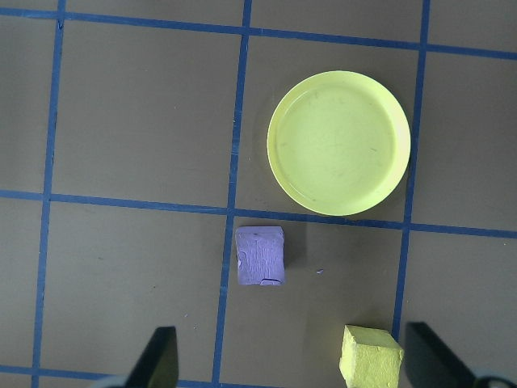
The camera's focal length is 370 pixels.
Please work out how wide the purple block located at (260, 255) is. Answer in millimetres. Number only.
59
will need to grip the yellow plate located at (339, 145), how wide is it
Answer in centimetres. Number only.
18.8
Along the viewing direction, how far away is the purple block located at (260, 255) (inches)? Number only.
18.5
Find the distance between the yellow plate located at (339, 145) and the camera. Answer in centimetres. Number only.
49.9
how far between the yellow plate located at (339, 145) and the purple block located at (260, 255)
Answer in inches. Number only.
7.1
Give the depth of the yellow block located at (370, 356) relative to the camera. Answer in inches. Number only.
17.7
